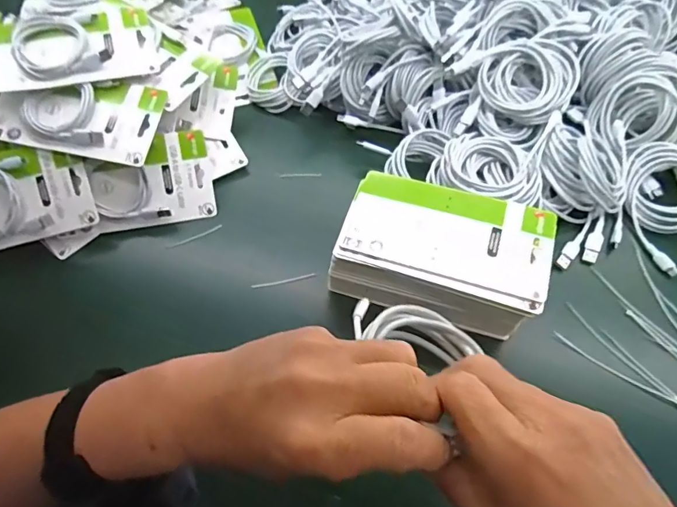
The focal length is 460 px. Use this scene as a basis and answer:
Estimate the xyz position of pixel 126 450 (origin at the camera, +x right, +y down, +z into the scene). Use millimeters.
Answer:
(-116, 108, 232)

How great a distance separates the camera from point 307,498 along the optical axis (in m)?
0.355

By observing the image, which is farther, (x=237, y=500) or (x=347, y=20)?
(x=347, y=20)

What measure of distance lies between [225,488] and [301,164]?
429mm

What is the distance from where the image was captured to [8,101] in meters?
0.487

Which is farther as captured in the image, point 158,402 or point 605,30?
point 605,30

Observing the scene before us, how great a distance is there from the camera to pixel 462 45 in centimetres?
53.1

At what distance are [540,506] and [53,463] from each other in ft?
0.825

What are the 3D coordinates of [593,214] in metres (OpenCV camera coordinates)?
(0.270, -0.039, 0.516)

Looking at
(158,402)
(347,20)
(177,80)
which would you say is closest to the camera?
(158,402)

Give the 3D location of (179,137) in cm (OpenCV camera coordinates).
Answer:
(-18.2, -13.0, 51.6)

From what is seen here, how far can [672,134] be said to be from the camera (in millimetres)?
540

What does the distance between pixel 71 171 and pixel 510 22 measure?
50.6 cm

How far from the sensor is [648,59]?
0.559m

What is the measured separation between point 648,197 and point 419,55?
30.0 centimetres

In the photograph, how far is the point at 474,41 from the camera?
0.537 m

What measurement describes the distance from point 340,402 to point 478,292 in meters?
0.246

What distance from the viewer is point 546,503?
180mm

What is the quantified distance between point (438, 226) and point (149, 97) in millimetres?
347

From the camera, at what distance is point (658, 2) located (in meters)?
0.646

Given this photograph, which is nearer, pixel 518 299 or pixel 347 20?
pixel 518 299

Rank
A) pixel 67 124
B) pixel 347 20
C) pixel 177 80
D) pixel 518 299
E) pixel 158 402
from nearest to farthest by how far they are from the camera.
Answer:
pixel 158 402
pixel 518 299
pixel 67 124
pixel 177 80
pixel 347 20

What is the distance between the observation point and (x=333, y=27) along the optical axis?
0.606 metres
